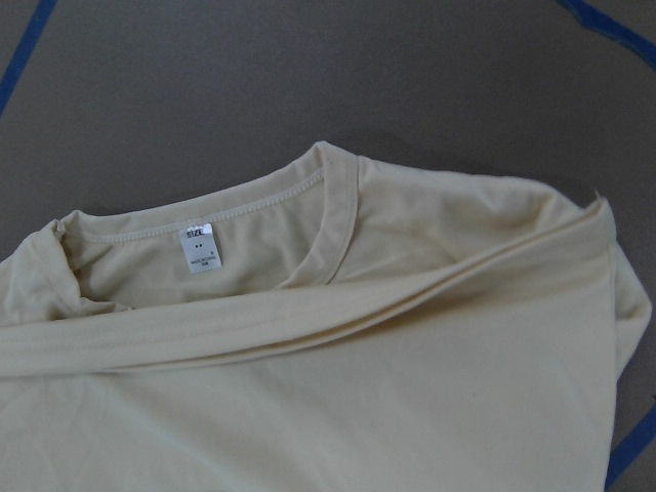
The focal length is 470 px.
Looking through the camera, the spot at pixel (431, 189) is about 0.239 m away.
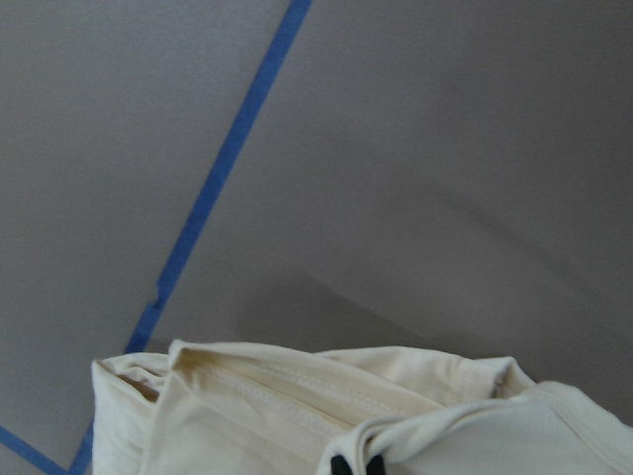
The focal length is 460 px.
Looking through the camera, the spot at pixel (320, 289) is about 0.236 m away.
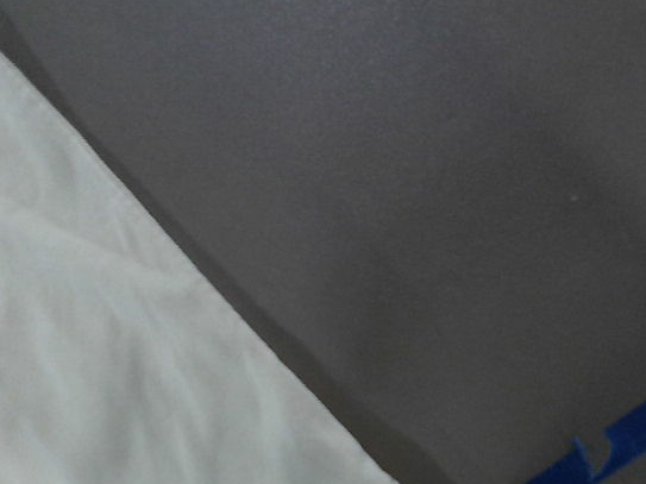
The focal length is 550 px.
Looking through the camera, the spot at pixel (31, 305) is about 0.178 m away.
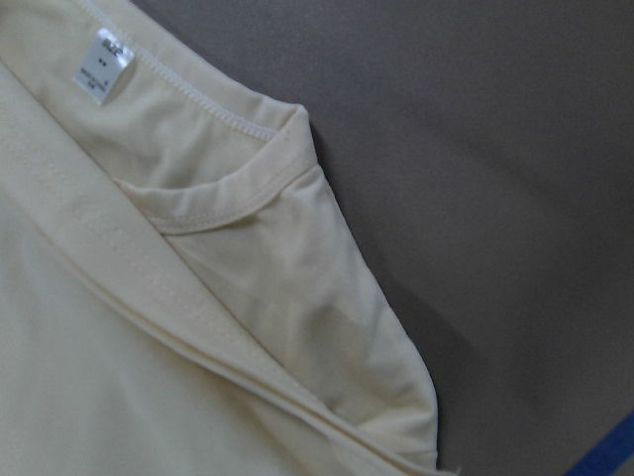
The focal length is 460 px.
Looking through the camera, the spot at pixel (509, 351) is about 0.164 m away.
